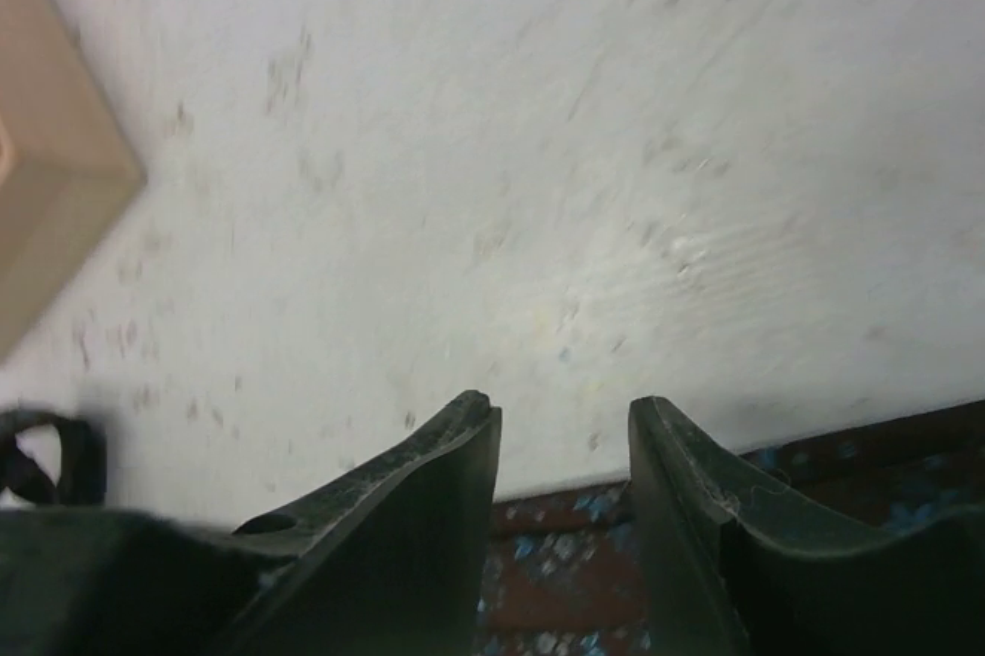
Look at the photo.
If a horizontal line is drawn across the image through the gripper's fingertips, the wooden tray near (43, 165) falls above it.
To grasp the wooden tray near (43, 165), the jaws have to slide left.
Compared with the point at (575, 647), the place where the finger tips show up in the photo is higher.
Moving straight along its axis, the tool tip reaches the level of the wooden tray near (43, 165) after 14.5 centimetres.
